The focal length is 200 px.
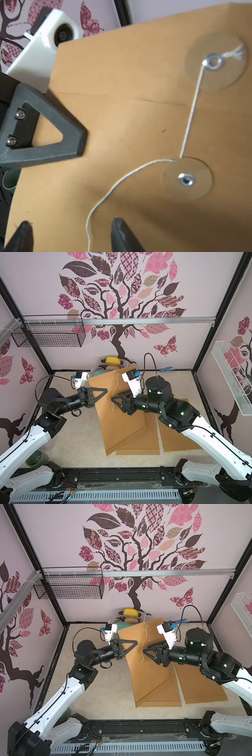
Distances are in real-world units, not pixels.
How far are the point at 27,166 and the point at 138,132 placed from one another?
91mm

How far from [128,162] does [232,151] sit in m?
0.04

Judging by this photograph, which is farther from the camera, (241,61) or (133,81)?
(133,81)

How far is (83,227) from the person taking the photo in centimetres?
11.9

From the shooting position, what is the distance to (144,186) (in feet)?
0.36

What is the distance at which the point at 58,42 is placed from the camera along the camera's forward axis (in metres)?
0.17

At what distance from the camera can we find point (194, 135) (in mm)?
101

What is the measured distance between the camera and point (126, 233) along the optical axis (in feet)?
0.28

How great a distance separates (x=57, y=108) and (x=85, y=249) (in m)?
0.09

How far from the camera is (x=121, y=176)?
113mm

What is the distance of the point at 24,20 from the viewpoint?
0.56m

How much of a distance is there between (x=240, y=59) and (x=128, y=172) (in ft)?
0.22

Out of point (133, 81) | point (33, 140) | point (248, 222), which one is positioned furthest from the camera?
point (33, 140)

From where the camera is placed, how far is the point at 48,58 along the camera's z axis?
0.17 m

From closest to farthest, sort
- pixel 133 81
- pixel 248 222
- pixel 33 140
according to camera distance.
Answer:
pixel 248 222
pixel 133 81
pixel 33 140

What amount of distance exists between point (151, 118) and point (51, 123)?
0.07m

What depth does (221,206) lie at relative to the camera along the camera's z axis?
9.5cm

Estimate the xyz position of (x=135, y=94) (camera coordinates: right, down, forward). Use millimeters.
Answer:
(4, -17, 114)

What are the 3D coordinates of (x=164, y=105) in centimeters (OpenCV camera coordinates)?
(1.7, -1.0, 10.7)

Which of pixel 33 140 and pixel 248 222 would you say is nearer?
pixel 248 222

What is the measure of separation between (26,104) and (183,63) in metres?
0.11

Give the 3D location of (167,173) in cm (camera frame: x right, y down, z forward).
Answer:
(1.8, 2.1, 10.5)

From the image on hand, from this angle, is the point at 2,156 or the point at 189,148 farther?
the point at 2,156
